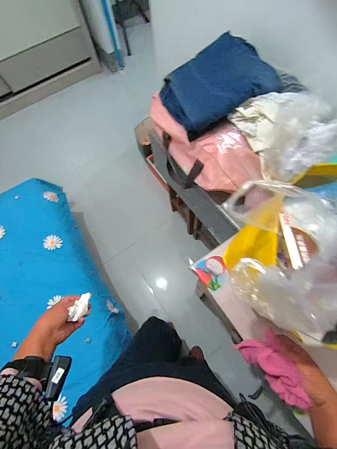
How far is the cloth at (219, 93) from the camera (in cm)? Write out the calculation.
Edge pixels: (173, 118), (259, 55)
Physical size ≈ 33.0 cm
Apparent size = √((259 − 173)² + (118 − 55)²) = 107 px
Focal length ≈ 220 px
Distance from the camera = focal length × physical size ÷ apparent size = 220 × 33.0 ÷ 107 = 67.9 cm
